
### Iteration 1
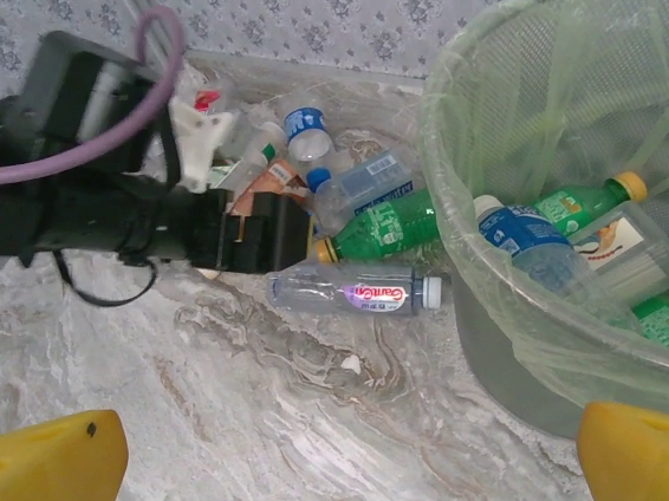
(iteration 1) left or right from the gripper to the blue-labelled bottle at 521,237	right

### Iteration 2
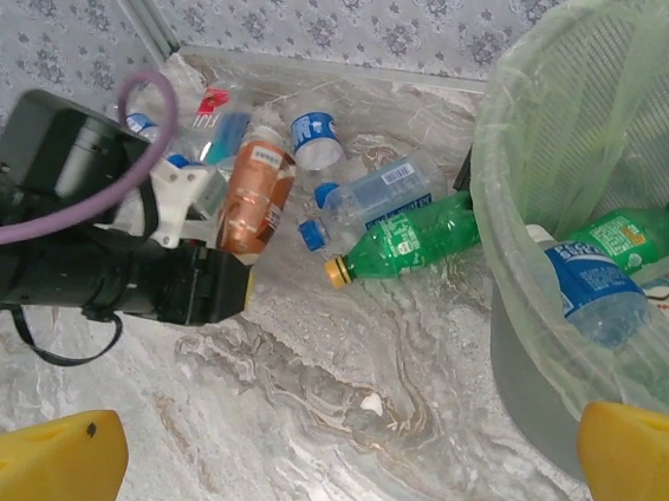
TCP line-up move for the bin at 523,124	right 8.7 cm, up 3.3 cm
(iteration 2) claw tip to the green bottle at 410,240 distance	35.6 cm
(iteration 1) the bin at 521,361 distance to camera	23.8 cm
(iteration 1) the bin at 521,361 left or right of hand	right
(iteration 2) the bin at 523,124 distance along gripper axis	16.3 cm
